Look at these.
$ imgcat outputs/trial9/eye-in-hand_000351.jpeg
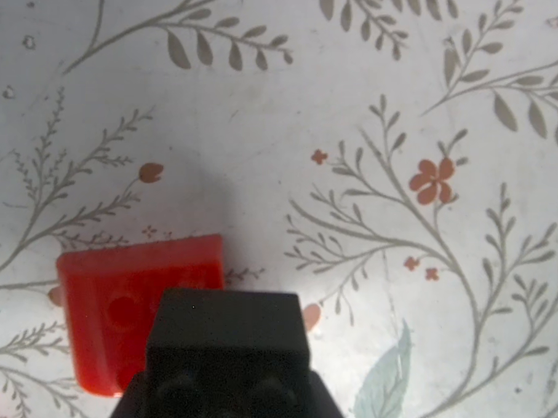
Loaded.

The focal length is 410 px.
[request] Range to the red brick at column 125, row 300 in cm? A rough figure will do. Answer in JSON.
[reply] {"answer_cm": 10}
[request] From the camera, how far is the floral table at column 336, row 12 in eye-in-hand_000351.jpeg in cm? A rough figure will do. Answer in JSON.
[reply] {"answer_cm": 11}
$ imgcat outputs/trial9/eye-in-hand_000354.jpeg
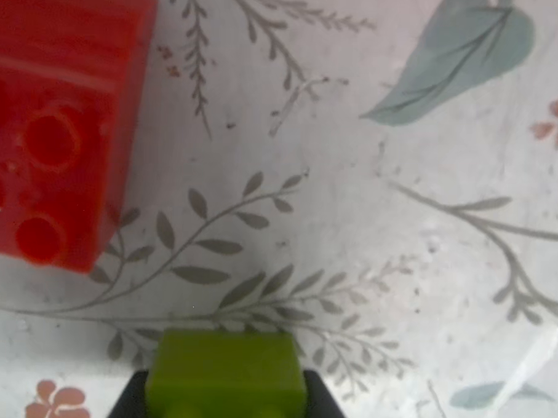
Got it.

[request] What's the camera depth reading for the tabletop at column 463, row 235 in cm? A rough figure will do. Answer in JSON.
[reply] {"answer_cm": 10}
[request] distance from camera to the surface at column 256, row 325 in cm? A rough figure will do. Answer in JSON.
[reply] {"answer_cm": 10}
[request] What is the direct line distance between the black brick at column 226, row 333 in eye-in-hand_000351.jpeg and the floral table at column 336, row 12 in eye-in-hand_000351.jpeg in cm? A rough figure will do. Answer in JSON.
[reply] {"answer_cm": 8}
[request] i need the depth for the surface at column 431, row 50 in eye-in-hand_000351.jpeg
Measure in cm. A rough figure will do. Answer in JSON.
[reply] {"answer_cm": 11}
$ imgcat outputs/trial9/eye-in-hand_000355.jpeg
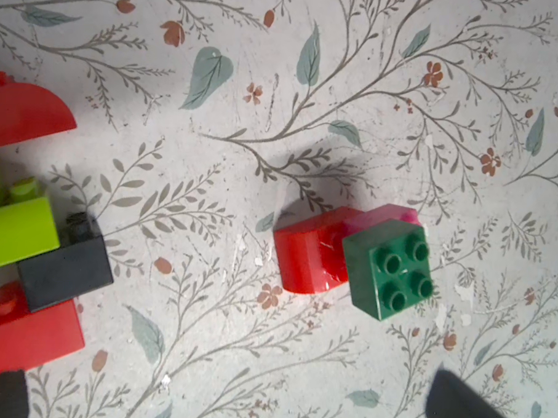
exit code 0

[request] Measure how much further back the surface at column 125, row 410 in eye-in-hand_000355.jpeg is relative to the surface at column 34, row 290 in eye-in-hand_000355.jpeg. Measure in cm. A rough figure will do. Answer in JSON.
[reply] {"answer_cm": 6}
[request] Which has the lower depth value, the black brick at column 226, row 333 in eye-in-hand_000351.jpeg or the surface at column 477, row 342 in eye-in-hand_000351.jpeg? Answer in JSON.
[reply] {"answer": "black brick at column 226, row 333 in eye-in-hand_000351.jpeg"}
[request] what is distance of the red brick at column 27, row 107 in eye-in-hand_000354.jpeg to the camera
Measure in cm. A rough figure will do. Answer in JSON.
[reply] {"answer_cm": 6}
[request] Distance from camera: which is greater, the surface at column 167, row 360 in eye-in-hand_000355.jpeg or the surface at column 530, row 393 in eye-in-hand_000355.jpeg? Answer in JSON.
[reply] {"answer": "surface at column 530, row 393 in eye-in-hand_000355.jpeg"}
